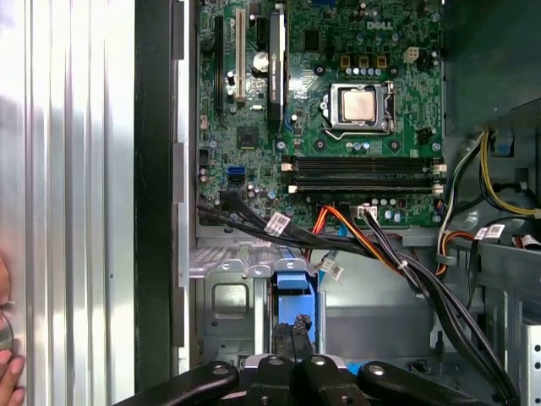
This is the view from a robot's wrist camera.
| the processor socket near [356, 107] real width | 4.8 cm |
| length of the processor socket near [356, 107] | 7.3 cm |
